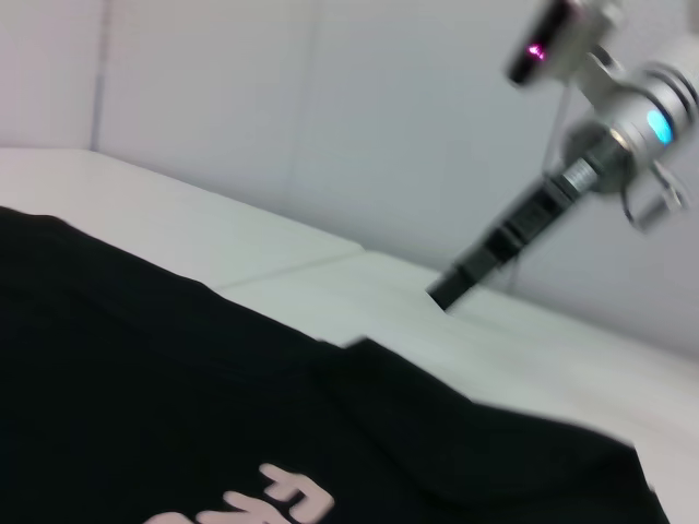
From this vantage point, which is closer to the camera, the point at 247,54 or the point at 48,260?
the point at 48,260

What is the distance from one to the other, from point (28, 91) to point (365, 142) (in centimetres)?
51.7

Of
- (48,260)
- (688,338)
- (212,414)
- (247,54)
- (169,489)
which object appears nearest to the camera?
(169,489)

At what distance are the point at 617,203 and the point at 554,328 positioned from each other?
0.169 meters

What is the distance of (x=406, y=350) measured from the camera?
601mm

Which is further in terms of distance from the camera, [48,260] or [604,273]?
[604,273]

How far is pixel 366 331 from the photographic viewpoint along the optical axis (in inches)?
24.56

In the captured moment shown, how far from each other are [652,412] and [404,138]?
0.474 metres

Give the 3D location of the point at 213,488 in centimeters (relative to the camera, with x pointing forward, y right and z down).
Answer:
(34.9, -6.7, 11.6)

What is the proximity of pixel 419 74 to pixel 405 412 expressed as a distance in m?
0.546

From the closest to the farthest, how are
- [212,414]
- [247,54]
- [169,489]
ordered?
[169,489] < [212,414] < [247,54]

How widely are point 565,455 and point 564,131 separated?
1.541 feet

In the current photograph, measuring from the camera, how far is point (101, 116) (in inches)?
44.40

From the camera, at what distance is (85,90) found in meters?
1.085

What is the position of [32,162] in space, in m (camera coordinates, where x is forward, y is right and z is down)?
(0.964, -0.444, -0.149)

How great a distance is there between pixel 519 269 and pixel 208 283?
41.5 centimetres

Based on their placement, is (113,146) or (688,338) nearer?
(688,338)

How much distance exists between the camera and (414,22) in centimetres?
87.1

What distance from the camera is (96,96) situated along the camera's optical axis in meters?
1.105

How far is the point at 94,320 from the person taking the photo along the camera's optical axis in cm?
50.1

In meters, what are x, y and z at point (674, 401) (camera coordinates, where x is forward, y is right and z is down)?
(0.630, 0.311, 0.127)

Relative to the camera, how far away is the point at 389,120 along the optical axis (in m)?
0.910

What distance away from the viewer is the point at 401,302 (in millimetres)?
732
